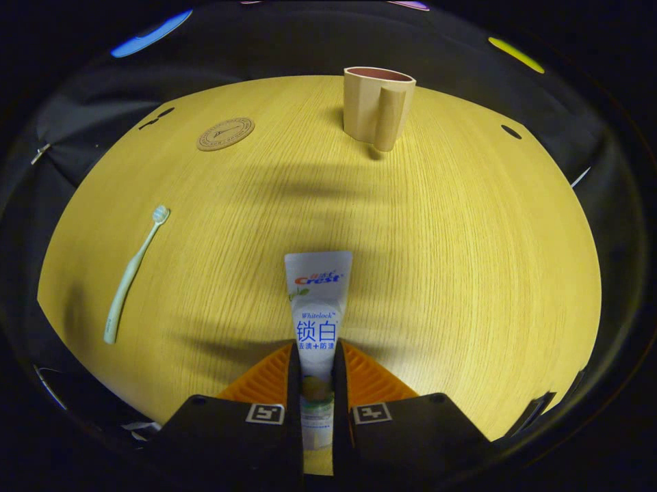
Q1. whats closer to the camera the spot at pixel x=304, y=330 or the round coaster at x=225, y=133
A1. The spot at pixel x=304, y=330

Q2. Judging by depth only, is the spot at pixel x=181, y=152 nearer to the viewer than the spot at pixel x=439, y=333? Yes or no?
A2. No

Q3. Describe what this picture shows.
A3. A gripper holds a white tube above a light wooden table on which a toothbrush, a round coaster and a cup with a handle are set out.

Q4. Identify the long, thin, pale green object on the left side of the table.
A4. A toothbrush

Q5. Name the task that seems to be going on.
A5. Picking up or placing toothpaste

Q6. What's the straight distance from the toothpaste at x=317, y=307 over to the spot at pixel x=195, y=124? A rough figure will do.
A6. Around 16 inches

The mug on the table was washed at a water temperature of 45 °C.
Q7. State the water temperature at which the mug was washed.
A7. 45 °C

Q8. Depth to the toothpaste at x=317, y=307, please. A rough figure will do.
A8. Around 5 inches

